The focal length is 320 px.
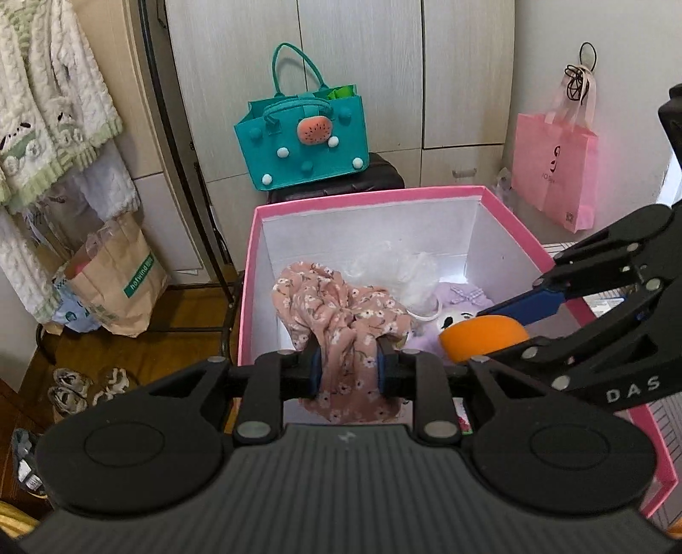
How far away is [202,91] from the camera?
0.718 metres

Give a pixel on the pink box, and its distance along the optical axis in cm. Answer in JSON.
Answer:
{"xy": [513, 221], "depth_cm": 23.0}

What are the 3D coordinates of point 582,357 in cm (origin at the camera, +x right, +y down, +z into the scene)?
(9.0, 3.6, 9.2)

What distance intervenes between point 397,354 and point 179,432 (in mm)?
82

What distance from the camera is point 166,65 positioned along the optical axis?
0.686 meters

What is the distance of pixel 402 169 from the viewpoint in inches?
39.94

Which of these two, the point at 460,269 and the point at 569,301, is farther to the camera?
the point at 460,269

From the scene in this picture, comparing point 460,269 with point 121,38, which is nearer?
point 460,269

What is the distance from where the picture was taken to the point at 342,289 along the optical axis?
0.158 meters

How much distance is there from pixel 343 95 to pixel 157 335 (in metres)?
1.091

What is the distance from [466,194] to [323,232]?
131 mm

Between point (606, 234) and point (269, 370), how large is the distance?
196 millimetres

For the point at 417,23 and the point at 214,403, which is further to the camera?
the point at 417,23

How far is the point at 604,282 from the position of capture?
0.128 meters

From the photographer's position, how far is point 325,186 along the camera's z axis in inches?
30.66

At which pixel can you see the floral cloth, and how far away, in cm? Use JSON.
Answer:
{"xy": [337, 311], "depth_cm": 14.0}

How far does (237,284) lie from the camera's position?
3.622ft

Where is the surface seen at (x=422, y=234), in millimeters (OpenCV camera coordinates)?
(71, -27, 286)

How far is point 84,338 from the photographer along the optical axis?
3.412ft
